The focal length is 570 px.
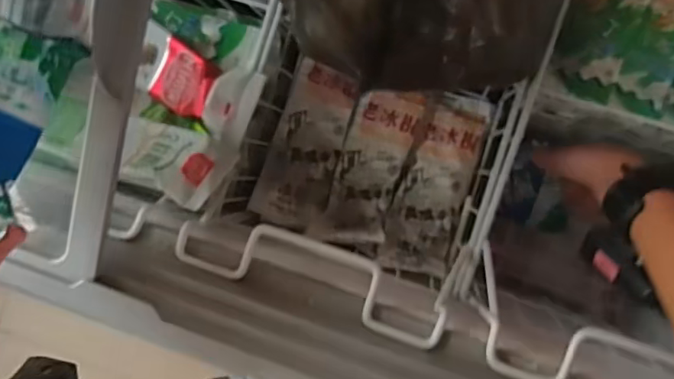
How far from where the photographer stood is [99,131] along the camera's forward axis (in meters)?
0.34

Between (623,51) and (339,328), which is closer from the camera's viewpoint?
(339,328)

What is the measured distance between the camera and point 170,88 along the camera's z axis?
489 millimetres

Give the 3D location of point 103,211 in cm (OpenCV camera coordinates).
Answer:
(-14.5, 1.4, 35.5)

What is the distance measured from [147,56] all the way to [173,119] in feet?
0.19

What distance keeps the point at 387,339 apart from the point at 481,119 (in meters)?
0.26

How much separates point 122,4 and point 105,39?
2.2cm

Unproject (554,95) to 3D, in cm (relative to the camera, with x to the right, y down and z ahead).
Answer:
(18.5, -8.1, 48.7)

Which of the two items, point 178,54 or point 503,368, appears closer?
point 503,368

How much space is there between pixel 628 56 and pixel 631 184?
14.8cm

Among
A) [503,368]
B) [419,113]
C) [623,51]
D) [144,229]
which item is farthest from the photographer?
[419,113]

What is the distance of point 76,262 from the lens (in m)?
0.36

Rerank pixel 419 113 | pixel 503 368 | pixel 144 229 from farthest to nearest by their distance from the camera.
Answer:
pixel 419 113, pixel 144 229, pixel 503 368

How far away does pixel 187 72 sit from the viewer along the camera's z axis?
480 mm

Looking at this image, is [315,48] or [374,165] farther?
[374,165]

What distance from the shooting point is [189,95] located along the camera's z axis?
1.580 feet

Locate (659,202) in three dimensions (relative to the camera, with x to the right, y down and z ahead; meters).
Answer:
(0.201, 0.008, 0.355)

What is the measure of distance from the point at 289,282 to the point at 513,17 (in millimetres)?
233

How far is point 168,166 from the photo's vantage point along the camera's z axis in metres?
0.43

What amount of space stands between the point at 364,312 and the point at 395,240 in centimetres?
15.4

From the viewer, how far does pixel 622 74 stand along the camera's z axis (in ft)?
1.55

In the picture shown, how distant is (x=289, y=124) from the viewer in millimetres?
545

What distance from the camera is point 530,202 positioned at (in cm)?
61.0
